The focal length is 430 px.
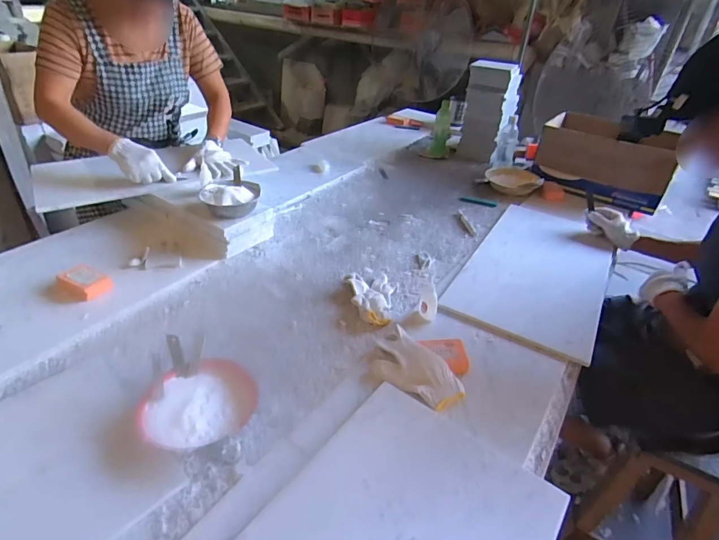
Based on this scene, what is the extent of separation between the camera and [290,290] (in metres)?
0.937

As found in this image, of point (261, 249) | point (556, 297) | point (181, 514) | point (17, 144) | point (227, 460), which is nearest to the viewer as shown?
point (181, 514)

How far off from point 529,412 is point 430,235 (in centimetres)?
58.3

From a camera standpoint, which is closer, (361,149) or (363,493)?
(363,493)

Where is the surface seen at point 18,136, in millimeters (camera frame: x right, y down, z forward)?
(-1274, -497, 1594)

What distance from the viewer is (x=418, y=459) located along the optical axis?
60.2 cm

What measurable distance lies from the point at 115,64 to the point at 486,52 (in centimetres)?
214.4

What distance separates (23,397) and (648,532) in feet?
5.313

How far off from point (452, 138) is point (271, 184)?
0.787 m

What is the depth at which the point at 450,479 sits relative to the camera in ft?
1.925

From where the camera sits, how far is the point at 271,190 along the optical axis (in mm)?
1314

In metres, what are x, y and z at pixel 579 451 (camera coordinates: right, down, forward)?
(0.589, 0.486, 1.144)

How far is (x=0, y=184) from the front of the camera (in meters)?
1.599

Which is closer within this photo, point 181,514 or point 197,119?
point 181,514

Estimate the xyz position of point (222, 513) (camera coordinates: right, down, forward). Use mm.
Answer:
(-176, 312, 548)

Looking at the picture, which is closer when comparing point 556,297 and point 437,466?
point 437,466

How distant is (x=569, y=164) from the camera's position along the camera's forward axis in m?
1.414

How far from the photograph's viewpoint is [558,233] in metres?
1.151

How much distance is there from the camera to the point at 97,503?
54.5 centimetres

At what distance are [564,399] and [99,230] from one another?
1.105 m

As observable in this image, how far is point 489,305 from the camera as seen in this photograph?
91.4 centimetres

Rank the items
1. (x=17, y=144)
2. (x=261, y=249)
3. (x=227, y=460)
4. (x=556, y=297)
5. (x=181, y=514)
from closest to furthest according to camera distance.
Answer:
(x=181, y=514), (x=227, y=460), (x=556, y=297), (x=261, y=249), (x=17, y=144)

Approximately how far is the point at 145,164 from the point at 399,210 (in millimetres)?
693
